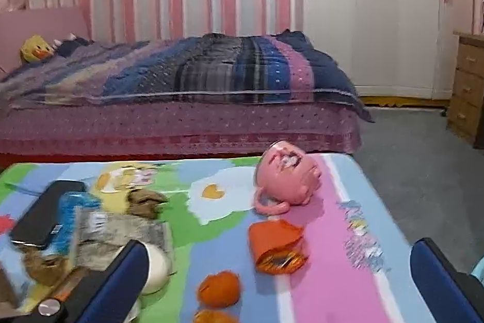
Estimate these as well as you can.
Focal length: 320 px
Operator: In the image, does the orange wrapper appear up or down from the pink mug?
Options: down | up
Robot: down
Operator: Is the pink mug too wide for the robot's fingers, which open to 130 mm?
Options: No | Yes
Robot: No
